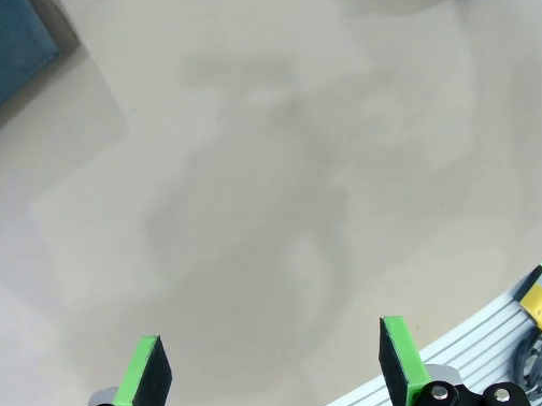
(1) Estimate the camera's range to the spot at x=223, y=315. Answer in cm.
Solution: Looks like 32.5 centimetres.
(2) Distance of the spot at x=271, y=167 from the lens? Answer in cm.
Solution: Roughly 30.3 centimetres from the viewpoint.
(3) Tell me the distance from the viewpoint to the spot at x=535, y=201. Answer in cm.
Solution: 34.2 centimetres, roughly.
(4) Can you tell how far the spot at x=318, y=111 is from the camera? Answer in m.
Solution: That's 0.298 metres.
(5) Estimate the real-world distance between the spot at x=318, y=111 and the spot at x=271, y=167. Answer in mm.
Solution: Straight line: 58 millimetres.
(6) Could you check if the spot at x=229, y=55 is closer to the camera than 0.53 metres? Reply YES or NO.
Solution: YES
